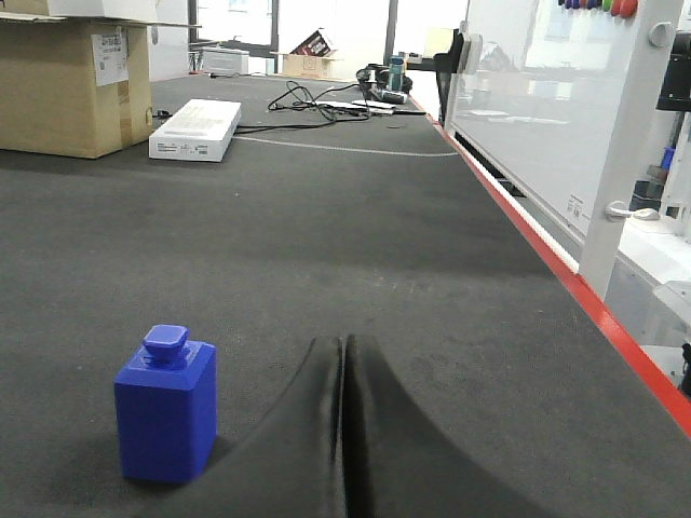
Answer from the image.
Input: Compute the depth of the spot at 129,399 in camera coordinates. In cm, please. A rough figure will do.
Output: 30 centimetres
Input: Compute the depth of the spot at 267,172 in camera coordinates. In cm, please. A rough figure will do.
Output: 105 centimetres
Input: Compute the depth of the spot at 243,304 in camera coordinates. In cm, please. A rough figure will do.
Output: 53 centimetres
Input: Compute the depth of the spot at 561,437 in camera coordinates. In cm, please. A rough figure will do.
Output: 38 centimetres
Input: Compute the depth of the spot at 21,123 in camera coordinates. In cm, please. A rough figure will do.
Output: 100 centimetres
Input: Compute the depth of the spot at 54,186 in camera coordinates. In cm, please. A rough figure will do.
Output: 85 centimetres
